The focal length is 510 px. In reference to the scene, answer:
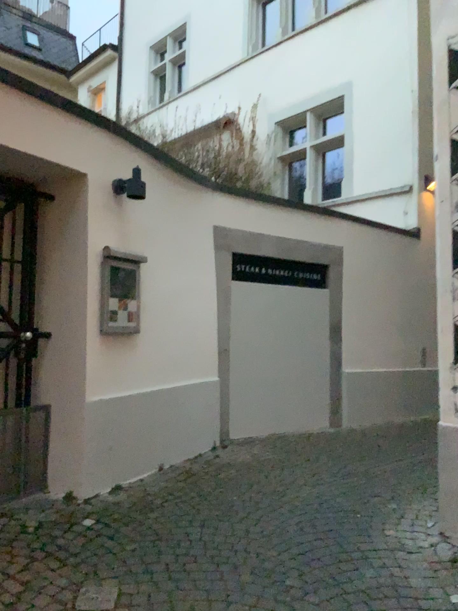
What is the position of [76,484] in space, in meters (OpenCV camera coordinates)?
(-0.97, 1.19, 3.27)

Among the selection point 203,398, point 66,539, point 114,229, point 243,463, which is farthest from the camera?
point 203,398

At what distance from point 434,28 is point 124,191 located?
7.16 feet

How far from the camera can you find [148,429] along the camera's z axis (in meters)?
3.84

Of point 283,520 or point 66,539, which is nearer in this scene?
point 66,539

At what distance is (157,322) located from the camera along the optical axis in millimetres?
4070

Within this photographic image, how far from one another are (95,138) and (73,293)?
41.7 inches

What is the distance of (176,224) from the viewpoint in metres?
4.41

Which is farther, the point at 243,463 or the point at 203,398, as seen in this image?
the point at 203,398

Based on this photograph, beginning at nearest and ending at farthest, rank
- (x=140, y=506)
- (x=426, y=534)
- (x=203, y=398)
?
(x=426, y=534) → (x=140, y=506) → (x=203, y=398)

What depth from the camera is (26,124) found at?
300 centimetres

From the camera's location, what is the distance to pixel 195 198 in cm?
468

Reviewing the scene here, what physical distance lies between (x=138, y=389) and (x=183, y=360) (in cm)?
68

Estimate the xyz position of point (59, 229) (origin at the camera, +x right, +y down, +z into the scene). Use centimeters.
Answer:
(-115, -47, 348)

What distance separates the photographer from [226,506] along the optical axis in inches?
128

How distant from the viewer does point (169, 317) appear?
13.9ft

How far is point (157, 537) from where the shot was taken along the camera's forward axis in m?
2.79

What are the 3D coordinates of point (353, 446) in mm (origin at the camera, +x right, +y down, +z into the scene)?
(1208, 1425, 4934)

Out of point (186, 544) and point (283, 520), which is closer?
point (186, 544)

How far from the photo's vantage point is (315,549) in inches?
107

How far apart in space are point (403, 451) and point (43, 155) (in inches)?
153

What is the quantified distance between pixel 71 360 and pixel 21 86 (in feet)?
5.56

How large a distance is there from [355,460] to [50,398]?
257 cm
